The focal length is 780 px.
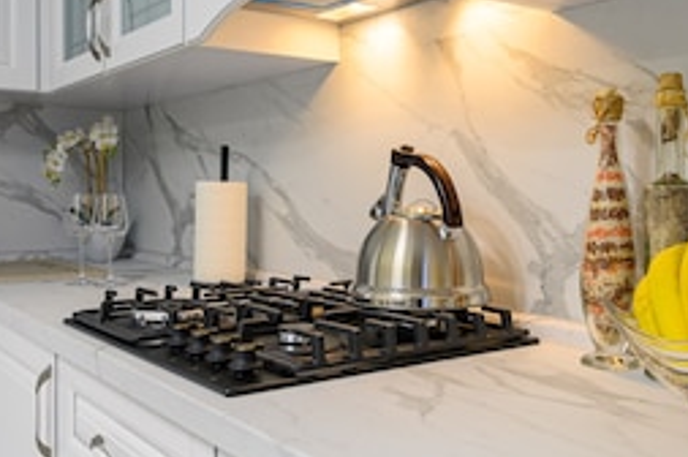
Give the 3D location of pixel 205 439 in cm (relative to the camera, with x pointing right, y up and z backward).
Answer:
(-15, -23, -86)

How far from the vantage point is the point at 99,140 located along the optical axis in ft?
6.95

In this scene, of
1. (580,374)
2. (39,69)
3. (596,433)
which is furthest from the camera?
(39,69)

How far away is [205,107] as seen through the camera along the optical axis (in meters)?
2.18

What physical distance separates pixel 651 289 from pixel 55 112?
2.26m

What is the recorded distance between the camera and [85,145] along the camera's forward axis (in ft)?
7.98

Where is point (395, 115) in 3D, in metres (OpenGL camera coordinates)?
(0.10, 0.22, -1.52)

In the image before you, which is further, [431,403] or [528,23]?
[528,23]

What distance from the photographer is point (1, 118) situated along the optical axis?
2487 millimetres

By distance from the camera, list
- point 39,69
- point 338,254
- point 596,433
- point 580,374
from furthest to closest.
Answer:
point 39,69 > point 338,254 > point 580,374 > point 596,433

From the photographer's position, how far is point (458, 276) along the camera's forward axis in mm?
1267

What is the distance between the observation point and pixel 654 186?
3.28 feet

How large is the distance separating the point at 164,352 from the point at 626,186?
2.21 ft

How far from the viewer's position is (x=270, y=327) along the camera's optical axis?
120 centimetres

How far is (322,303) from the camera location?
1339mm

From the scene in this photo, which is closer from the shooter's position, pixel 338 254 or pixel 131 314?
pixel 131 314

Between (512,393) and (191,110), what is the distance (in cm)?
160

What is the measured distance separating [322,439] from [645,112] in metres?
0.67

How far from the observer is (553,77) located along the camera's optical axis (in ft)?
3.94

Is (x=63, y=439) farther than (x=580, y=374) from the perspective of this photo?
Yes

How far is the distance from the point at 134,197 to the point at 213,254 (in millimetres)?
888

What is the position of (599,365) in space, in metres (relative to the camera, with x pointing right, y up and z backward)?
(0.33, -0.18, -1.00)

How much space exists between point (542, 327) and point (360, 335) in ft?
1.02
